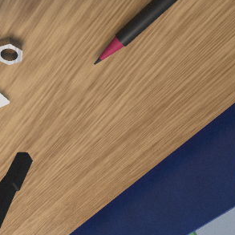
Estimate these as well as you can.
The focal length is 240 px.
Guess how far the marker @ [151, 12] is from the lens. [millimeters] roughly 182 mm
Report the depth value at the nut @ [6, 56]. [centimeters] roughly 19 cm
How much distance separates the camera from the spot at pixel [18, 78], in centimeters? roughly 21 cm
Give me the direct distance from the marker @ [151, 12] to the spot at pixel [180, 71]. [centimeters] roughly 10 cm
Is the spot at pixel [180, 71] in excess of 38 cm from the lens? nope
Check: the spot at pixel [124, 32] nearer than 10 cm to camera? nope
